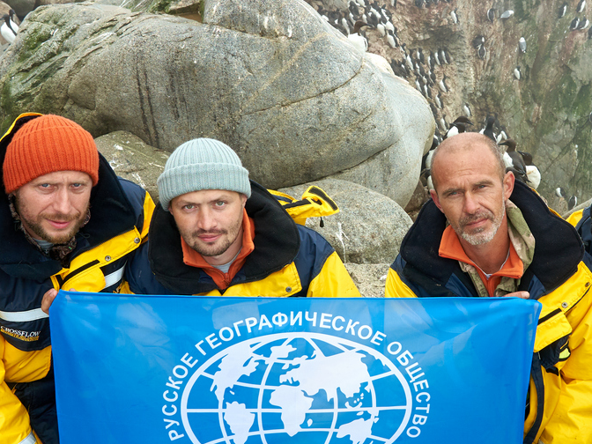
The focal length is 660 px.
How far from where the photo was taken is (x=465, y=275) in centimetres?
339

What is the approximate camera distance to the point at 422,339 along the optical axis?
313 centimetres

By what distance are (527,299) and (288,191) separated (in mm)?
5505

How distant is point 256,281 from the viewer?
3.56m

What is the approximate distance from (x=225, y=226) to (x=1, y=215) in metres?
1.11

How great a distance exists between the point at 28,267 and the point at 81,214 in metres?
0.35

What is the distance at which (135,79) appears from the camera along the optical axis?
8.17 metres

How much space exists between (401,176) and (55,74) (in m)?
4.58

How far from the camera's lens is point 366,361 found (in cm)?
319

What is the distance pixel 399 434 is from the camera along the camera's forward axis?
326cm

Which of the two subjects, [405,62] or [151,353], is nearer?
[151,353]

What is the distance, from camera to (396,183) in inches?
358

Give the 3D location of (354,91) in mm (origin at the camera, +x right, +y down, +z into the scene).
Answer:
(751, -1637, 8194)

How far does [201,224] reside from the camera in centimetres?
346

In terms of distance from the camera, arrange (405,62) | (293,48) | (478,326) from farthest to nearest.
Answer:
(405,62), (293,48), (478,326)

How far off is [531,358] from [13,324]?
2.61 meters

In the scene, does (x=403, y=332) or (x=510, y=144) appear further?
(x=510, y=144)

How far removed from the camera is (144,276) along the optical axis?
372cm

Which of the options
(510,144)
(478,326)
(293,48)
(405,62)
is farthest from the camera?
(405,62)

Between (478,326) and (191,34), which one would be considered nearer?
(478,326)

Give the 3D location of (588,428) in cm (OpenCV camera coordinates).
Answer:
(144, 102, 314)

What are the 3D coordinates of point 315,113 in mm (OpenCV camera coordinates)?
(266, -1328, 8058)

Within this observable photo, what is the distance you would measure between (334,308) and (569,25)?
37.9m
